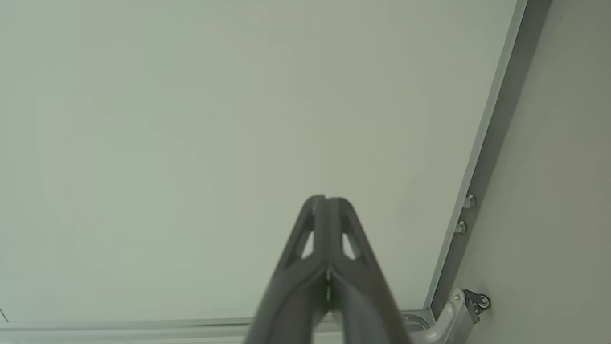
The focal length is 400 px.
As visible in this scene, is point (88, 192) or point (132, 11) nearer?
point (132, 11)

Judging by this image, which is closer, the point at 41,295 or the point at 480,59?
the point at 480,59

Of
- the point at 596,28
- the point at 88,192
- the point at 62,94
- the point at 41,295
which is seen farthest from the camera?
the point at 41,295

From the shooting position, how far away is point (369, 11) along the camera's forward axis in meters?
0.697

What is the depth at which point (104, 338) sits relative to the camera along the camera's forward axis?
3.456ft

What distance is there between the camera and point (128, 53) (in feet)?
2.342

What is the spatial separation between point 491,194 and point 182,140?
0.714m

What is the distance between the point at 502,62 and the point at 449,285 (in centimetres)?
65.0

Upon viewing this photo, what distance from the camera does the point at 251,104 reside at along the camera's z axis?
78.0 centimetres

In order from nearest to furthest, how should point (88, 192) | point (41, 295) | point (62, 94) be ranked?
1. point (62, 94)
2. point (88, 192)
3. point (41, 295)

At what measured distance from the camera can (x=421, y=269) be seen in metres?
1.055

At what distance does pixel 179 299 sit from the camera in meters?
1.059

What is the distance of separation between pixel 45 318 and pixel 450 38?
1.225m

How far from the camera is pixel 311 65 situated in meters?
0.743

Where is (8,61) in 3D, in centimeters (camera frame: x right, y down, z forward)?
(-53.3, -19.9, 70.6)

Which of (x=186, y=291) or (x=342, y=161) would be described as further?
(x=186, y=291)

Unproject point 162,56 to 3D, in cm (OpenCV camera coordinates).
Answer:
(-25.9, -20.9, 72.1)

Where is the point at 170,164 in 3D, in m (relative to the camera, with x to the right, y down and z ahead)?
(-0.286, -0.015, 0.837)

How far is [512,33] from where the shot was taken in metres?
0.728

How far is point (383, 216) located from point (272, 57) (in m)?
0.461

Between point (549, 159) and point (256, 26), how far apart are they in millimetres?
593

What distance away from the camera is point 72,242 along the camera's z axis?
36.79 inches

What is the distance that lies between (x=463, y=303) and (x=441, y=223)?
197 millimetres
